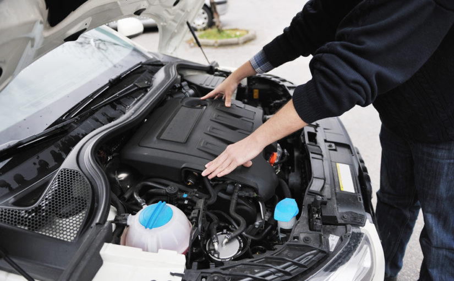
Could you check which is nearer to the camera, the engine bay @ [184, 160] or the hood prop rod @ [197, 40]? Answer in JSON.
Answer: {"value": "engine bay"}
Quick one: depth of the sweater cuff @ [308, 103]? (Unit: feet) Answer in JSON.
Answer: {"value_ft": 3.5}
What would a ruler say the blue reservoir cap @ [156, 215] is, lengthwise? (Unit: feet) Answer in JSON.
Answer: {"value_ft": 0.3}
